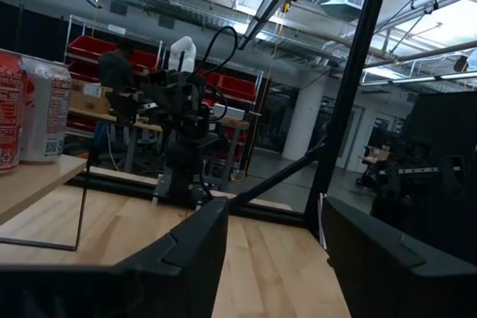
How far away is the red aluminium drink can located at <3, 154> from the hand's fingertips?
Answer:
12.1 inches
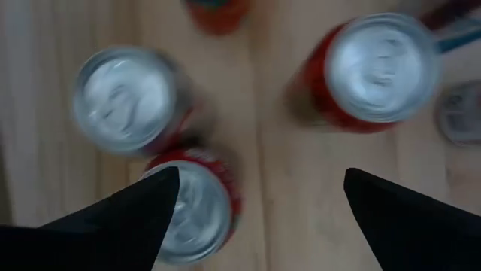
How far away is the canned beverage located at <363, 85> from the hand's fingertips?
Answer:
2.7 inches
